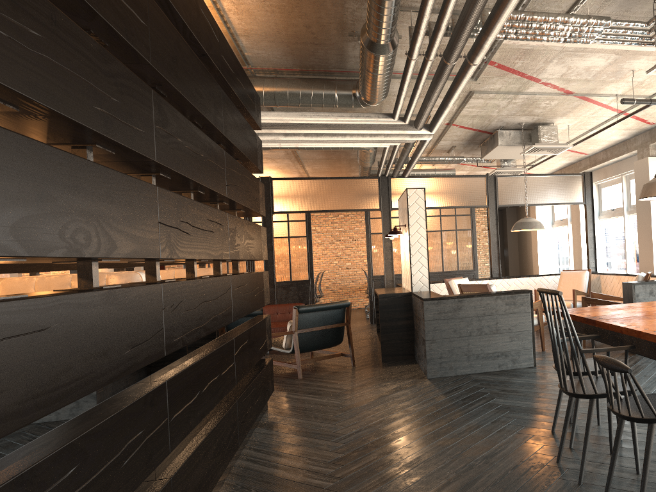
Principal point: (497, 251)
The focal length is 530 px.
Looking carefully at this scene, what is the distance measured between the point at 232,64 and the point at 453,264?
24.4ft

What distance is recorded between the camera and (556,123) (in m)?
7.79

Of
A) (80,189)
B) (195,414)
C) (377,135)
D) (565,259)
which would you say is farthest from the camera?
(565,259)

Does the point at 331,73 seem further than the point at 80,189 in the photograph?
Yes

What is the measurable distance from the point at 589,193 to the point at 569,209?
2.46 metres

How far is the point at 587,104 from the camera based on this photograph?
6849 mm

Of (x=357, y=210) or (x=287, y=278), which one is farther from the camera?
(x=287, y=278)

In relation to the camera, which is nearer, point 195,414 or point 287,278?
point 195,414

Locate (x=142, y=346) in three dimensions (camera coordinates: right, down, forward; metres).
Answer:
(-1.26, 0.34, 1.89)

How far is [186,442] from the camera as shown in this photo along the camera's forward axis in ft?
8.16

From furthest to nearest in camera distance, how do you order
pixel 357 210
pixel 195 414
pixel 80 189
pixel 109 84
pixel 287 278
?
pixel 287 278 > pixel 357 210 > pixel 195 414 > pixel 109 84 > pixel 80 189

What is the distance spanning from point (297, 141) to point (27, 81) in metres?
5.30

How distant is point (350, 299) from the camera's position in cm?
1391

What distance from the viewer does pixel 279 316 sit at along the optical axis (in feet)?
27.3

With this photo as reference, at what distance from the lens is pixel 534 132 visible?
784 cm

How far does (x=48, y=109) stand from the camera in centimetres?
138

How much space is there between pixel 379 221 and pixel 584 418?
7451 millimetres

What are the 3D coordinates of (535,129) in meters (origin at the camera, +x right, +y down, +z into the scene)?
(0.56, -1.77, 7.77)

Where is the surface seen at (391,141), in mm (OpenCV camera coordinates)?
(-1324, -1364, 6639)

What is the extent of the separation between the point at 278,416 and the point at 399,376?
1.46m

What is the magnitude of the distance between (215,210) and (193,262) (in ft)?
1.03

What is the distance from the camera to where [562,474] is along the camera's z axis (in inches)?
116

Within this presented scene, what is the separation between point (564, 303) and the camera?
280cm
